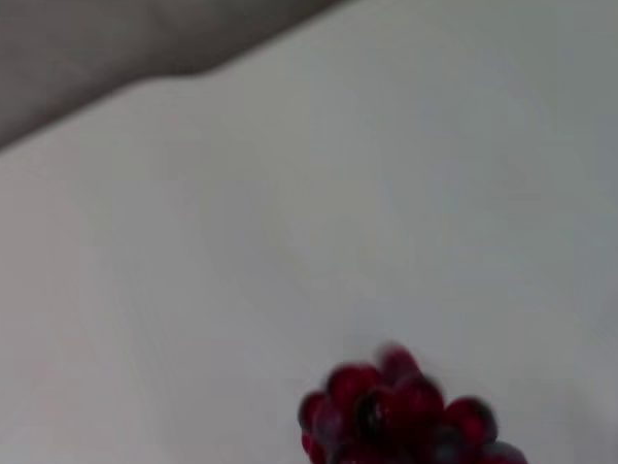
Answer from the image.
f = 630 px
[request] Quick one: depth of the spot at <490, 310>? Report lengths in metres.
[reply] 0.331 metres
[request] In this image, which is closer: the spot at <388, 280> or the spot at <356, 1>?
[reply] the spot at <388, 280>
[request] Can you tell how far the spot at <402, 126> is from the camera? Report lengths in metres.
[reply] 0.398 metres
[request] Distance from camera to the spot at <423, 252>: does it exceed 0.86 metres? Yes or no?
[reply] no
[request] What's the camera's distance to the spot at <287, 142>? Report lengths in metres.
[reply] 0.405 metres
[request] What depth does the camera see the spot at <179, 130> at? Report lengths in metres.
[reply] 0.424 metres
